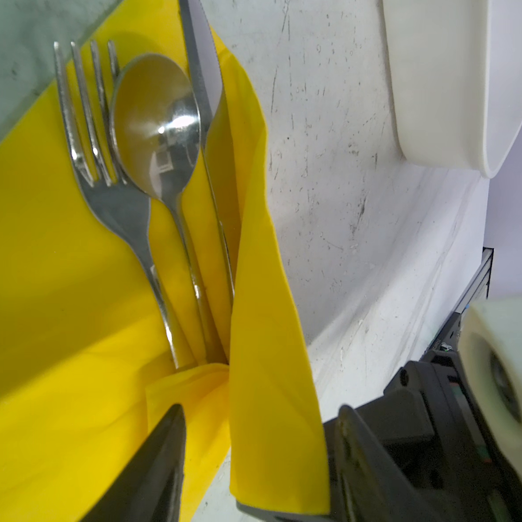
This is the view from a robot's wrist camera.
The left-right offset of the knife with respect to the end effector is 0.02 m left.
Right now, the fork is 0.09 m from the gripper tips.
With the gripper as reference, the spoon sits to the left.
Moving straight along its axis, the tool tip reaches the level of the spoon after 0.05 m.
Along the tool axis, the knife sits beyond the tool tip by 0.08 m.
